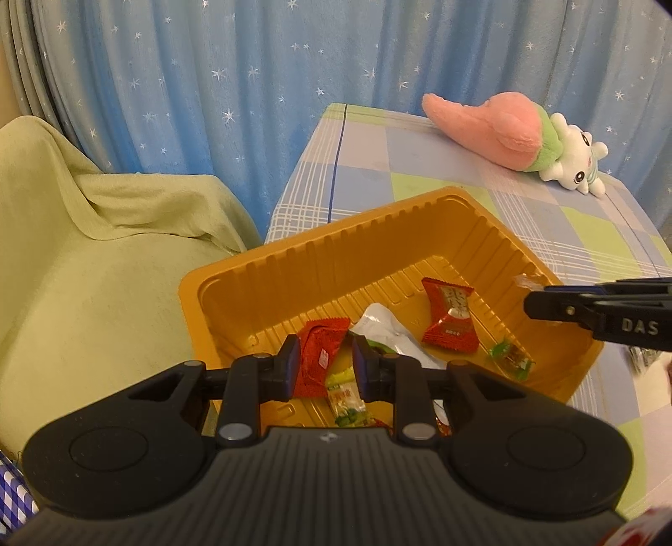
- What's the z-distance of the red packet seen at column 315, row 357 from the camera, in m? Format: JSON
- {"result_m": 0.210}
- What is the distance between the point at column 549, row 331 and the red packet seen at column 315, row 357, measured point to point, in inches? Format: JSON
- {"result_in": 8.1}
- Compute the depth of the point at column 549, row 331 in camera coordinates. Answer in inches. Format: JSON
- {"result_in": 8.8}
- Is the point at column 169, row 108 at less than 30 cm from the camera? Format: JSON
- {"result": false}
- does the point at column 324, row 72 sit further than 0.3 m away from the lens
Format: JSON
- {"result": true}
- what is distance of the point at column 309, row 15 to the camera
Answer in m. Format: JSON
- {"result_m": 0.491}
